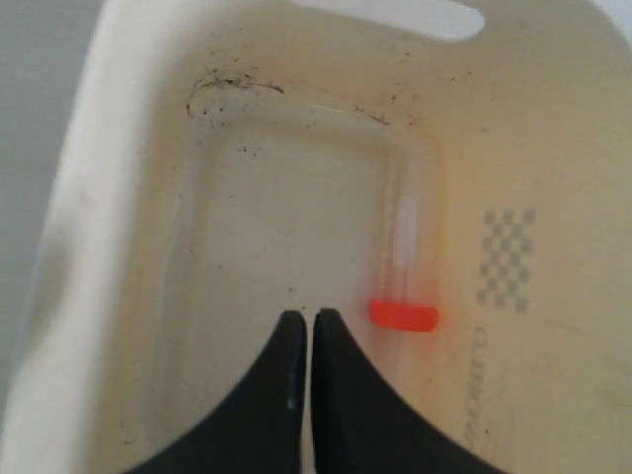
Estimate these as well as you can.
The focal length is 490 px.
Operator: Any idea how wide the orange cap at [404, 314] is in inches?
Robot: 0.6 inches
Operator: Measure longest side of the orange cap at [404, 314].
[A] 2.2 inches
[B] 1.5 inches
[C] 1.0 inches
Robot: [B] 1.5 inches
Operator: What's the depth of the orange cap at [404, 314] in this frame?
[A] 6.6 inches
[B] 10.0 inches
[C] 4.4 inches
[D] 15.2 inches
Robot: [B] 10.0 inches
